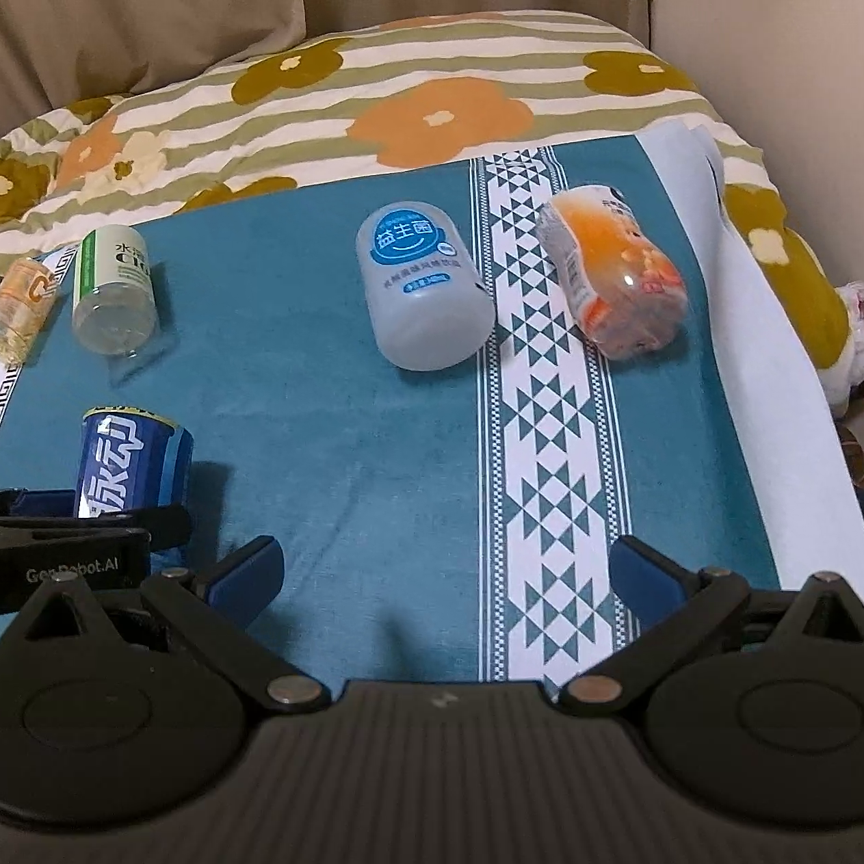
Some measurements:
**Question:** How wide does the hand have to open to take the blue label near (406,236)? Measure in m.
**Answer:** around 0.033 meters

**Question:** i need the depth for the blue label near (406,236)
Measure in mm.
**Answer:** around 239 millimeters

